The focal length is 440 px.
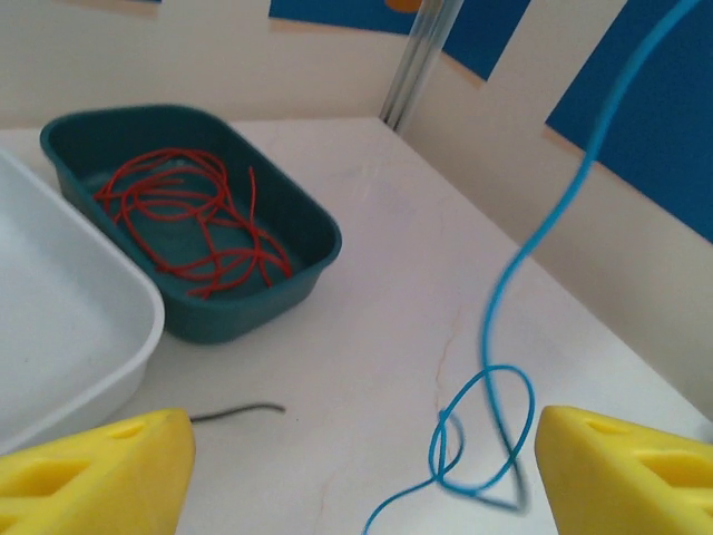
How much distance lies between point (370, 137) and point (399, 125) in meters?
0.112

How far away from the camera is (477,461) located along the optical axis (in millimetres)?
339

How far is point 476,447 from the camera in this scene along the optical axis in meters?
0.348

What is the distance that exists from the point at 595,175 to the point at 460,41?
0.284 meters

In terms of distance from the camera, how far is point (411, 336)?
41.1 cm

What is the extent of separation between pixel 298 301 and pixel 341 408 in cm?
9.6

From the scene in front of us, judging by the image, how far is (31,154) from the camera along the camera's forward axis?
1.352 ft

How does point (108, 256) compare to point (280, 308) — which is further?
point (280, 308)

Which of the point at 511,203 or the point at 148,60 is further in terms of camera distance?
the point at 511,203

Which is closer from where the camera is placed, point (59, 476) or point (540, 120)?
point (59, 476)

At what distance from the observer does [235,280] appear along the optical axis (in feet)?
1.244

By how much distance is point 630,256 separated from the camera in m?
0.552

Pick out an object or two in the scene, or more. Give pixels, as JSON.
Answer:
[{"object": "thin red cables", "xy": [189, 223]}, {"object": "dark teal plastic tray", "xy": [312, 263]}]

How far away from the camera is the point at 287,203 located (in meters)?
0.409

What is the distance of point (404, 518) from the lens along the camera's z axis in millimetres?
291

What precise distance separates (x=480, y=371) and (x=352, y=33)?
48.5cm

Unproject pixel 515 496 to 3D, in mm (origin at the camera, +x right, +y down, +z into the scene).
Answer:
(120, 174, 330)

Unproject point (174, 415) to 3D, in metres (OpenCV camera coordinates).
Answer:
(-0.037, 0.030, 0.088)
